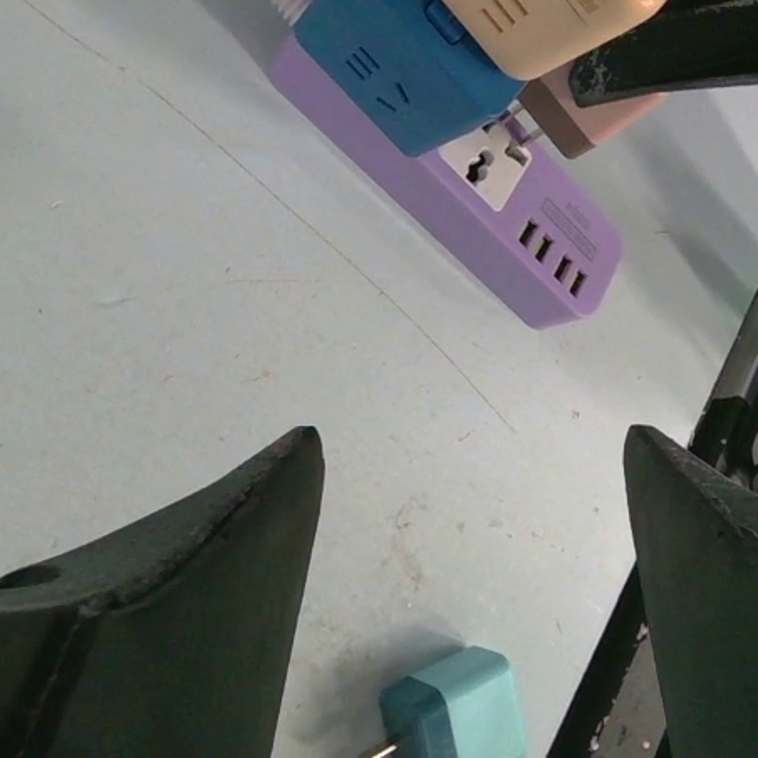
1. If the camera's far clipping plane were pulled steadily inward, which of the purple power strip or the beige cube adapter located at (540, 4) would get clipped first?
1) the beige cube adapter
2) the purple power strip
2)
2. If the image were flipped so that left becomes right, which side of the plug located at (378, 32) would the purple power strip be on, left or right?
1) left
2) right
1)
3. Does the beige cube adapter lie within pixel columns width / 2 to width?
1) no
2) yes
2)
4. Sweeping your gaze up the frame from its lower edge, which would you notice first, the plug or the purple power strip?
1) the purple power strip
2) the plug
1)
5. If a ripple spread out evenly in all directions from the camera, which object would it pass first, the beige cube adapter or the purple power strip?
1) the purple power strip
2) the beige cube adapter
2)
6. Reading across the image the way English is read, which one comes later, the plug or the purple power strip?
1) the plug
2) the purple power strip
2)
